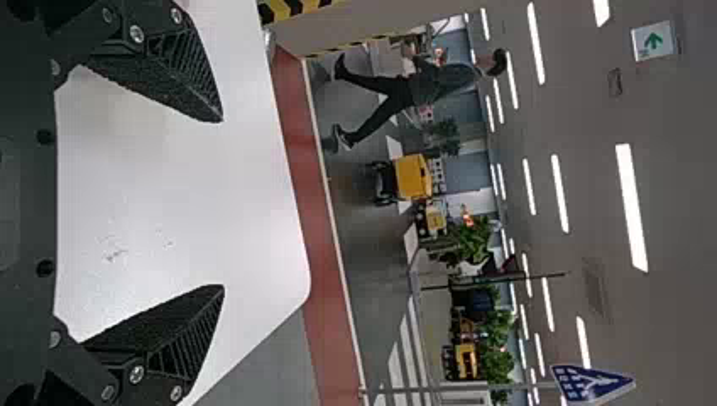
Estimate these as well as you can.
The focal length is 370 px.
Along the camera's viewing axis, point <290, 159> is 2.58 m out.
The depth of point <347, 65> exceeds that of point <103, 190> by 4.43 m.
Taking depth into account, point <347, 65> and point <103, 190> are 4.75 m apart.
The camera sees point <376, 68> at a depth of 6.67 m.
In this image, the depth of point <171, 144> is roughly 0.34 m.
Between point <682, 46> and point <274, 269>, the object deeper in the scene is point <682, 46>.
